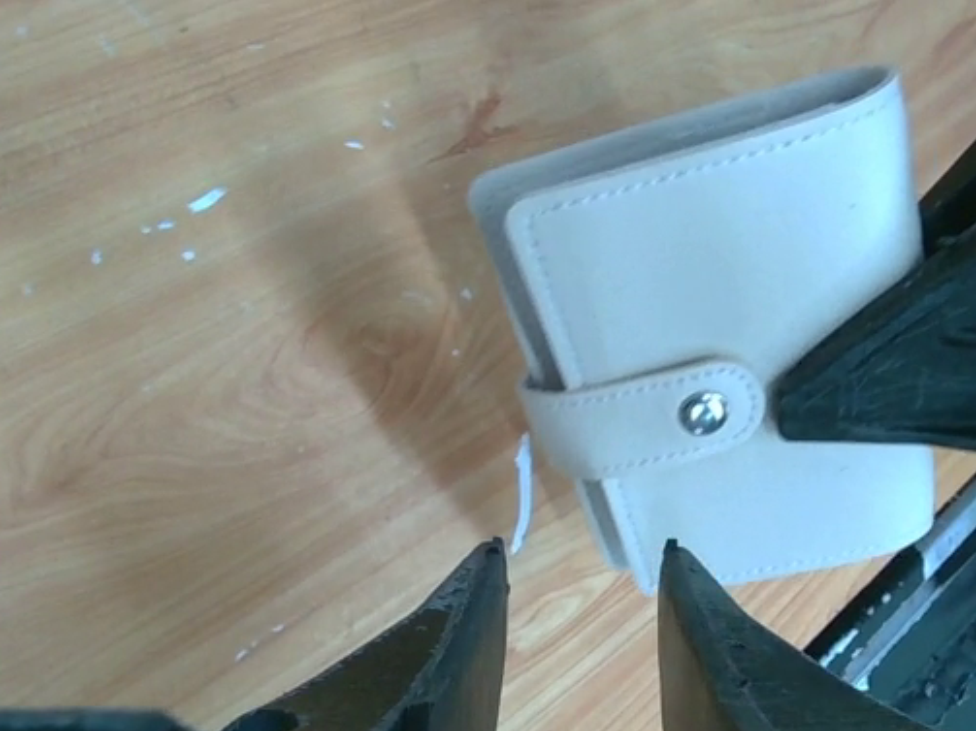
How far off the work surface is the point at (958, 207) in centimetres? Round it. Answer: roughly 11 cm
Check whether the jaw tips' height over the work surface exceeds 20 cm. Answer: nope
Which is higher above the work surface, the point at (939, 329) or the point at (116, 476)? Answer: the point at (939, 329)
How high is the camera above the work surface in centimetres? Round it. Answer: roughly 21 cm
